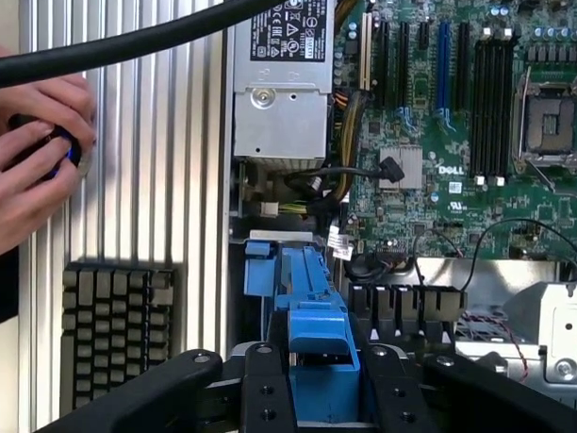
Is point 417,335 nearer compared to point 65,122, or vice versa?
point 417,335

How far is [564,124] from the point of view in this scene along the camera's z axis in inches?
15.26

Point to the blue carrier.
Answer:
(314, 315)

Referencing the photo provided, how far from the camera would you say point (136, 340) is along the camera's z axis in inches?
15.47

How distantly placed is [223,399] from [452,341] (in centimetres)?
27.8

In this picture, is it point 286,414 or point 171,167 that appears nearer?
point 286,414

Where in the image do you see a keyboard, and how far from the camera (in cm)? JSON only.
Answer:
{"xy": [117, 320], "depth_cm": 39.4}

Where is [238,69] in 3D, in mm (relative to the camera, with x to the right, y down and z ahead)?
(-34, -99, 250)

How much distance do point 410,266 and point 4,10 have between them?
0.56m

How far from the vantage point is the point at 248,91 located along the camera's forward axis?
251 millimetres

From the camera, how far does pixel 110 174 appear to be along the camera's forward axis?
428mm

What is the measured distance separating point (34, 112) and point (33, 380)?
0.32 m

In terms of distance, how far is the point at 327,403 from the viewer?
107 mm

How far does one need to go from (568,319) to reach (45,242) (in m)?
0.54

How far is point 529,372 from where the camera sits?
0.32 meters

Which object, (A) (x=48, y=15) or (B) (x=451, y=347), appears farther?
(A) (x=48, y=15)

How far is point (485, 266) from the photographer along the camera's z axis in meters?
0.41

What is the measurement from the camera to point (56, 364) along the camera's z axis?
43.5 cm

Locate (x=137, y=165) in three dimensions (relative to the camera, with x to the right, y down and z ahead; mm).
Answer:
(-175, -59, 427)
